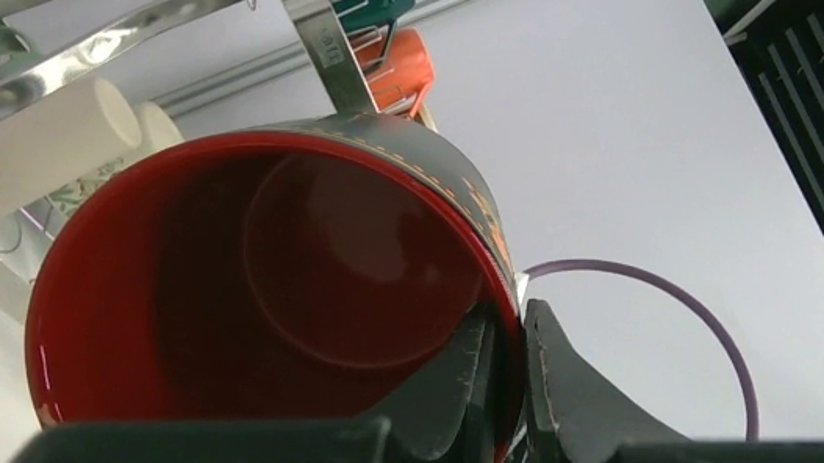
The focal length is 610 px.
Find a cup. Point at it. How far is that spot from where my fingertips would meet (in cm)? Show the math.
Where the fingertips would meet: at (509, 314), depth: about 14.9 cm
Cup: at (280, 269), depth: about 17.5 cm
Ahead = object depth - fingertip depth = 17.5 - 14.9 = 2.6 cm
Right of the fingertips: about -6.6 cm
Down from the fingertips: about -0.9 cm
Straight-line distance = sqrt(ahead^2 + right^2 + down^2) = sqrt(2.6^2 + (-6.6)^2 + (-0.9)^2) = 7.2 cm
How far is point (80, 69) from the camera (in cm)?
41.6
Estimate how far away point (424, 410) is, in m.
0.08
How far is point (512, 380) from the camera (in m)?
0.13
